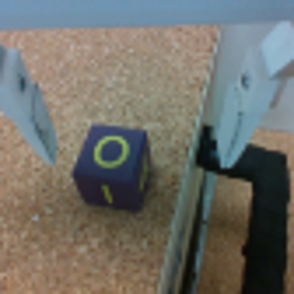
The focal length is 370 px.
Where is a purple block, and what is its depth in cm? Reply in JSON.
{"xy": [110, 169], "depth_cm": 19.5}
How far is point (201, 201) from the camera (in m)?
0.561
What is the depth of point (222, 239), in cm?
43.7
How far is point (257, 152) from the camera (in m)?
0.311
